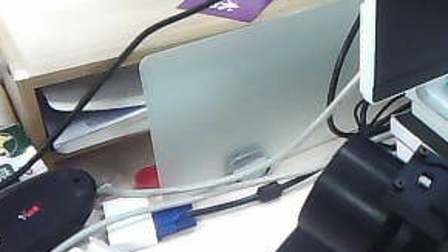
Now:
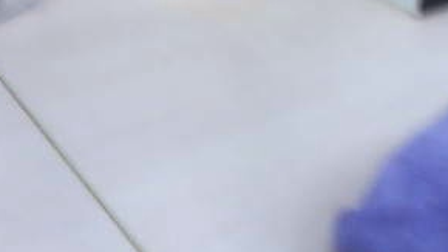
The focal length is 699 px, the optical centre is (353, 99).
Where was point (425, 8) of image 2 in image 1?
out of view
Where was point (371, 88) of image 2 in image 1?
out of view
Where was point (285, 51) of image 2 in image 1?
out of view
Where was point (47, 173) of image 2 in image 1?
out of view
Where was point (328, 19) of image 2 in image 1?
out of view
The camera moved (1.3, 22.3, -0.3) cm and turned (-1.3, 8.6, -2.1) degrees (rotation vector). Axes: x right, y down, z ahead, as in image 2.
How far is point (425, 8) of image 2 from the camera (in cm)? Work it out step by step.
In image 1: out of view, so can't triangulate
Depth ≈ 62.3 cm
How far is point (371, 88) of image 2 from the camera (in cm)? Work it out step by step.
In image 1: out of view, so can't triangulate
Depth ≈ 51.2 cm
